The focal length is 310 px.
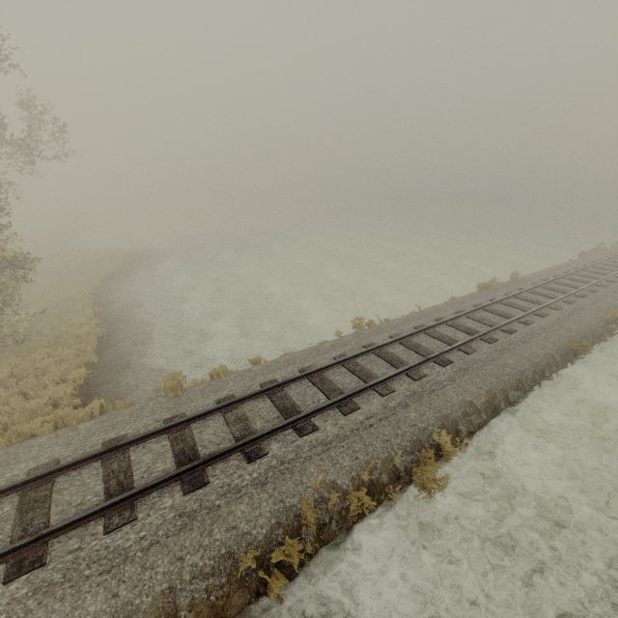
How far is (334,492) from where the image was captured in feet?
21.9

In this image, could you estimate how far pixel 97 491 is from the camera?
21.3 feet

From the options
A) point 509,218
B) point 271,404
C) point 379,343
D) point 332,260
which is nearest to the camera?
point 271,404

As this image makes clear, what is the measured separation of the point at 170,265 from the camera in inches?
997

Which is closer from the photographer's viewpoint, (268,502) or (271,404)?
(268,502)

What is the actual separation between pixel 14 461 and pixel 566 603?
11943mm

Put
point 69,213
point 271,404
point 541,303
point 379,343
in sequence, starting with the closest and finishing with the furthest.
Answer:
point 271,404 < point 379,343 < point 541,303 < point 69,213

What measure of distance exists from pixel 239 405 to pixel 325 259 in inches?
813

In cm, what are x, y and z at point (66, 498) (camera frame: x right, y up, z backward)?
(-500, -391, -636)

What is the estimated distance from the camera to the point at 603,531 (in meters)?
6.77

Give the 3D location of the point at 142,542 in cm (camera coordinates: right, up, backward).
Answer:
(-306, -428, -567)

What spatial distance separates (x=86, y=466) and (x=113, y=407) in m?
3.16

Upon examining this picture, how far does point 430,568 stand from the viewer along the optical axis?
6055mm

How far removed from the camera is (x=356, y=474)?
23.1 ft

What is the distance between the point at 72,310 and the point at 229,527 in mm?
15239

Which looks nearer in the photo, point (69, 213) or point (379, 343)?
point (379, 343)

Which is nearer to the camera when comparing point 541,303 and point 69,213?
point 541,303

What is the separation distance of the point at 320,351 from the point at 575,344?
9.98 meters

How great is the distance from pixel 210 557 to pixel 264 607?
1.26 m

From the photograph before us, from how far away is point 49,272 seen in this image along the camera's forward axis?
72.3 feet

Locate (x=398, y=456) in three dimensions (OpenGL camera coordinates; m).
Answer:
(2.19, -3.61, -7.58)
